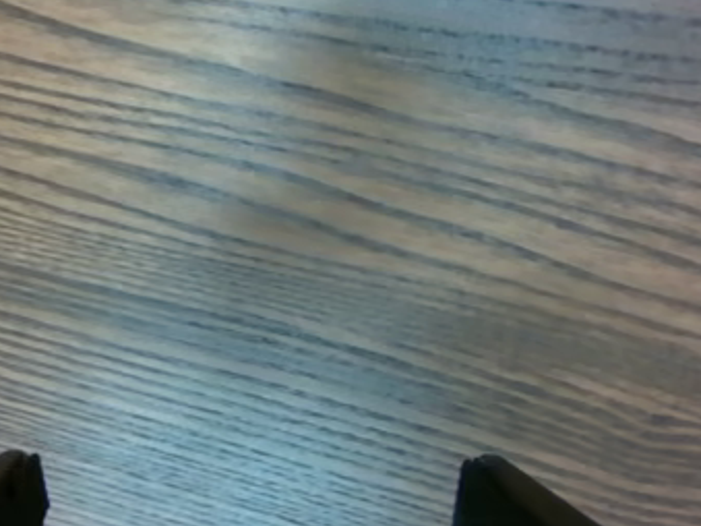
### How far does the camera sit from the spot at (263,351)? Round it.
18 centimeters.

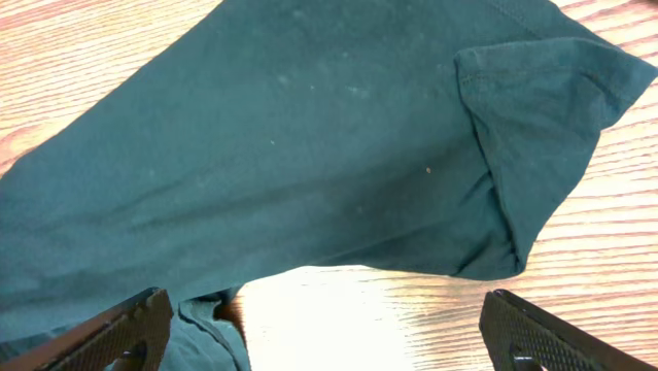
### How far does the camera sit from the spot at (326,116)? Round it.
24 centimeters.

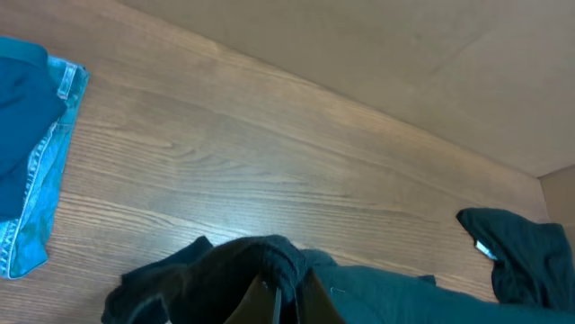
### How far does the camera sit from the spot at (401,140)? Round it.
76 centimeters.

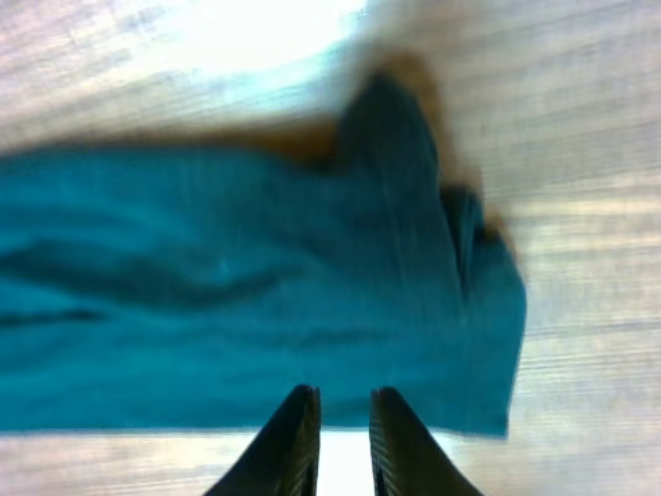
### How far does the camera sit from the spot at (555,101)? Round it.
15 centimeters.

